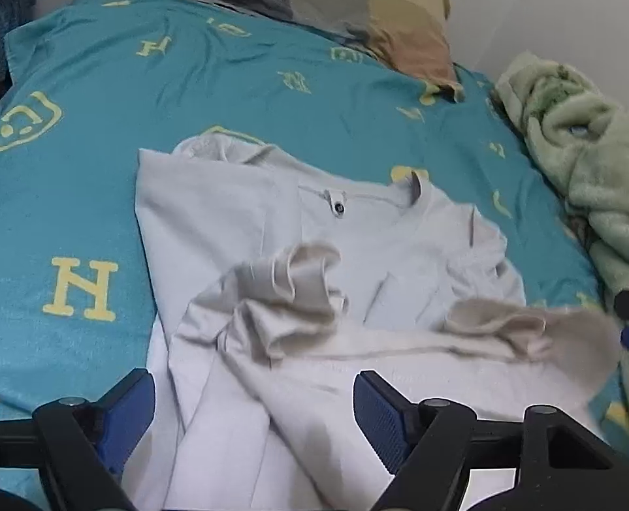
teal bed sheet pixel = (42, 213)
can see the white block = false
